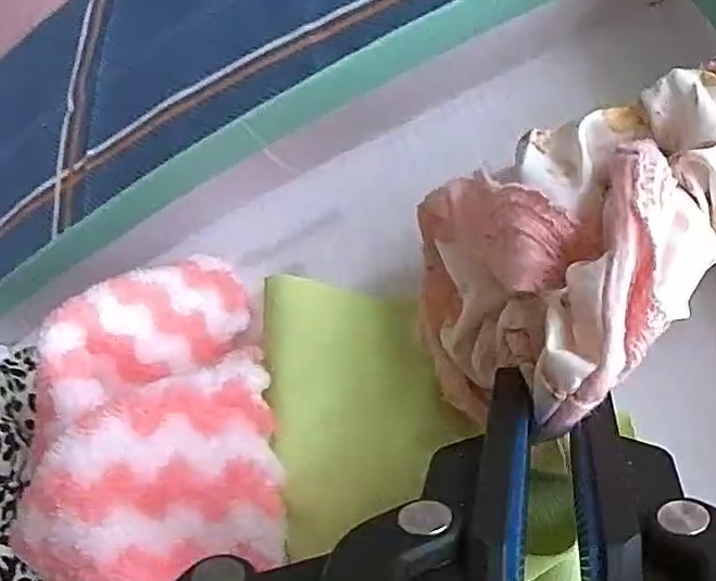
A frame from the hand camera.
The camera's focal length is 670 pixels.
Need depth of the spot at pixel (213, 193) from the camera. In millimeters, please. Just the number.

201

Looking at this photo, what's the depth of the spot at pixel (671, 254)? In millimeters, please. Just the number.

94

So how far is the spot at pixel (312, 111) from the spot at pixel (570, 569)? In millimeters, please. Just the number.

130

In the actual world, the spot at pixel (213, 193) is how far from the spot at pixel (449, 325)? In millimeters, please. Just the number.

102

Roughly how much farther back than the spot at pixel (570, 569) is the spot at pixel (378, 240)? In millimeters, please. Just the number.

72

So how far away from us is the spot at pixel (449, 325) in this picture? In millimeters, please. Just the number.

128

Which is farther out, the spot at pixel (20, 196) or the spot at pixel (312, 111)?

spot at pixel (20, 196)

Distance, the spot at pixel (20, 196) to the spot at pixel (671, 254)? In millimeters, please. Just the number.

300

